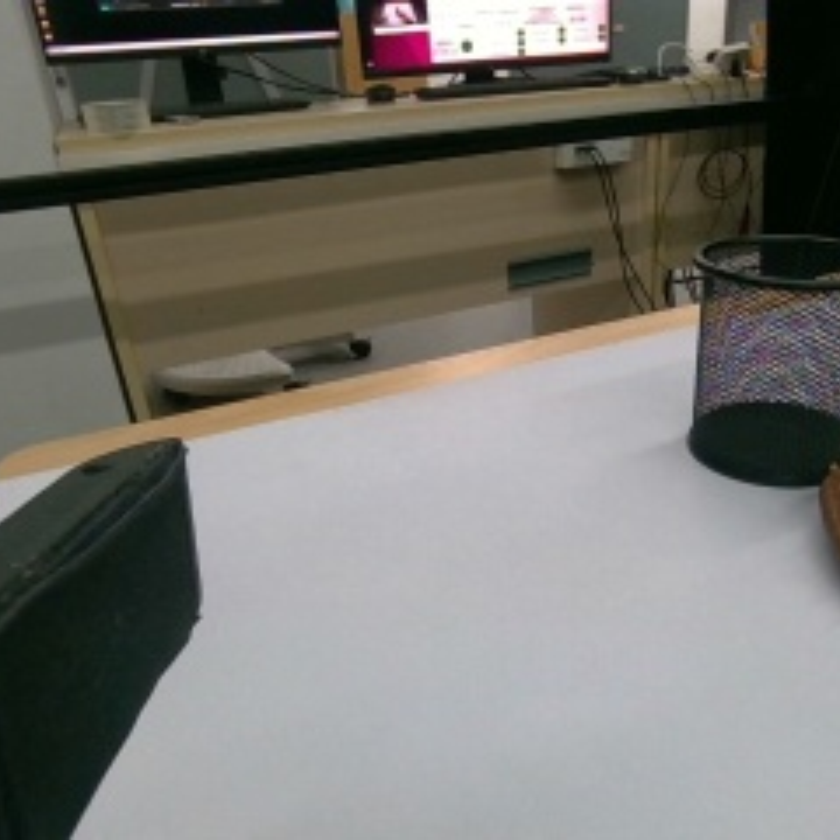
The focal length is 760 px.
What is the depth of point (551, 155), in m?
1.567
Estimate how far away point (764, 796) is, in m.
0.207
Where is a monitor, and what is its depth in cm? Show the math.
Position in the image: (425, 36)
Edges: (362, 40), (610, 40)
Size in pixels = 610 - 362 = 248 px
Actual size: about 60.0 cm
Distance = focal length * actual size / size in pixels = 760 * 60.0 / 248 = 183.9 cm
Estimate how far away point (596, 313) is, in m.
1.888
